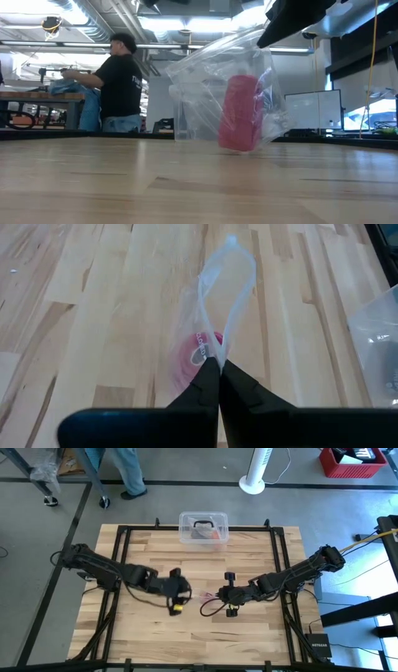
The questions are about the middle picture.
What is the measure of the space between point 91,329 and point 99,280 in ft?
0.253

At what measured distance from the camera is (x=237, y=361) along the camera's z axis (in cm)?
28.6

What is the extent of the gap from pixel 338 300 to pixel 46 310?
0.477 metres

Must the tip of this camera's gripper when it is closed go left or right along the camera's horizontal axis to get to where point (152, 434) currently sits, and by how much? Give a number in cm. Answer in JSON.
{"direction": "left", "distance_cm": 1.8}

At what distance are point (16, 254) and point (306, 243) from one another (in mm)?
507

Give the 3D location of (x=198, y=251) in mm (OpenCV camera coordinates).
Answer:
(0, -144, 349)

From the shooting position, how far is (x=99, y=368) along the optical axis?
0.243 metres

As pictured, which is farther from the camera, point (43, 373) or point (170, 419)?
point (43, 373)

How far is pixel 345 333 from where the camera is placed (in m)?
0.350

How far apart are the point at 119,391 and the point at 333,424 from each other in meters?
0.240

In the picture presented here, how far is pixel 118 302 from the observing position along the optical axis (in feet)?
0.922

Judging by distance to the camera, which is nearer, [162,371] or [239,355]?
[162,371]

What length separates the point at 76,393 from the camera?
0.227m

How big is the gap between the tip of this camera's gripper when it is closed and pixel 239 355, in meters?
0.187

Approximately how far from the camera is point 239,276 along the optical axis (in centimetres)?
34.8

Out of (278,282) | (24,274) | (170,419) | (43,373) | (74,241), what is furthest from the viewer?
(278,282)

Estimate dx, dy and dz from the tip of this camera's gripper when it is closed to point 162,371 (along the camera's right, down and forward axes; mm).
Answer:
(-56, 29, 148)

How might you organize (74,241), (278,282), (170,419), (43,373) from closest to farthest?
(170,419)
(43,373)
(74,241)
(278,282)

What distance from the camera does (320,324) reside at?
0.346 meters

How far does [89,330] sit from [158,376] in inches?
4.18

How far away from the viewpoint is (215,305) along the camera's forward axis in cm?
31.6

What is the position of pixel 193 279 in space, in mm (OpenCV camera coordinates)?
(-8, -89, 325)

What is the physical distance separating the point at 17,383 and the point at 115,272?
0.597ft

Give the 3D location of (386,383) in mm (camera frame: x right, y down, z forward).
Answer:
(299, 78, 318)

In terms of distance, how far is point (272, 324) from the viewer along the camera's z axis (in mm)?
324

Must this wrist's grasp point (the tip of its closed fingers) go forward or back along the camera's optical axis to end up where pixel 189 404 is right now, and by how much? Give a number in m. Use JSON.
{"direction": "back", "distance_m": 0.049}
